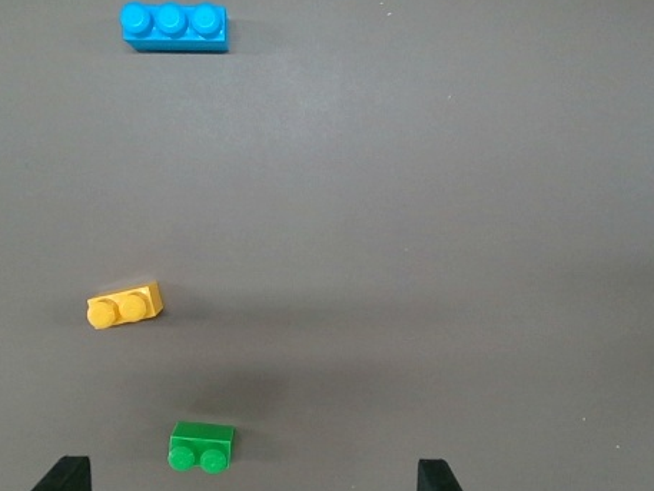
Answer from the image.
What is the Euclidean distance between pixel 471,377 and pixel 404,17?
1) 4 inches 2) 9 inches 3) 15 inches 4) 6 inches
3
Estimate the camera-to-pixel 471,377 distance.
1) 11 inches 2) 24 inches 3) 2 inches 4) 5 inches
2
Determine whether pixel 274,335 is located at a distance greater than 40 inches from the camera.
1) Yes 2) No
2
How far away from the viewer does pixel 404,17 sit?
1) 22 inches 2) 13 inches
1
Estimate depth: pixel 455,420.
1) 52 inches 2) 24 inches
2
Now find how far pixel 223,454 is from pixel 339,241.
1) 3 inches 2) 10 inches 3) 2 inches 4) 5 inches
2
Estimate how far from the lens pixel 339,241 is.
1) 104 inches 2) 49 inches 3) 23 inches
3
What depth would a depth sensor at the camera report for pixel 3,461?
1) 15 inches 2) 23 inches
2
